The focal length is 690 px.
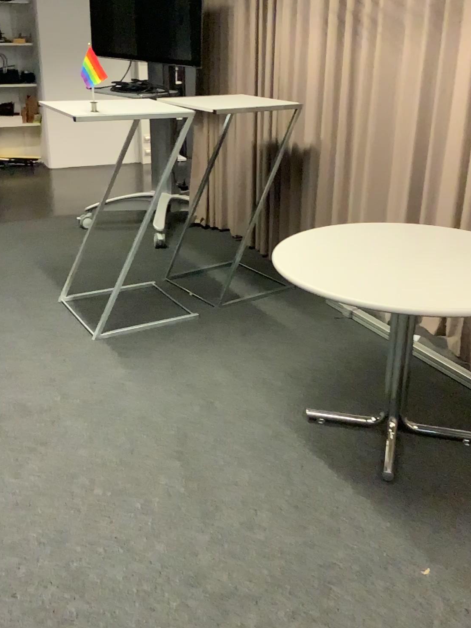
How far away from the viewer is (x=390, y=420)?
103 inches

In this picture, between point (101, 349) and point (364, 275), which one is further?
point (101, 349)

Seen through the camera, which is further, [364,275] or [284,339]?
[284,339]

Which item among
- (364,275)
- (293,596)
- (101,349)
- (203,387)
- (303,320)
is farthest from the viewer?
(303,320)

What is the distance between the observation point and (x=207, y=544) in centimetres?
211

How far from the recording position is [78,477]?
2.42 metres

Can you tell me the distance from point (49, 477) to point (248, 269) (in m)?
2.29

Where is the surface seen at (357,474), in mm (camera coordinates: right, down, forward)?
(436, 572, 2452)

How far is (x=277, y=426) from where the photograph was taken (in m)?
2.75

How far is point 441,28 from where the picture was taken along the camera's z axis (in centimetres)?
298

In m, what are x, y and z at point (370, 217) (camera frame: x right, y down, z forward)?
(0.72, -0.51, 3.60)

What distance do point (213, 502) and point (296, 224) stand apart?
2.34 m

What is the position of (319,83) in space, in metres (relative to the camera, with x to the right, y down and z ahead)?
(0.48, -1.31, 3.84)

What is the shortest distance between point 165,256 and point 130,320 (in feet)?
2.98

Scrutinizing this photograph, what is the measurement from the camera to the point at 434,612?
1.88 m

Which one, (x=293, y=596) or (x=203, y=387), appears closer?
(x=293, y=596)

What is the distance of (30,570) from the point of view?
201 centimetres

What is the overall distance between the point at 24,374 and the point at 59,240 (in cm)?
203

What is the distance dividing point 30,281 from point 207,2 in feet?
7.78

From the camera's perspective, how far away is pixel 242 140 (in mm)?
4851

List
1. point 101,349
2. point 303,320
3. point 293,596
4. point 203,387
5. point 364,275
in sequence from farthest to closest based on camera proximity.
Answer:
point 303,320 → point 101,349 → point 203,387 → point 364,275 → point 293,596

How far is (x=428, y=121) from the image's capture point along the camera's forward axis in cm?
314

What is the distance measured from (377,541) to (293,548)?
263mm
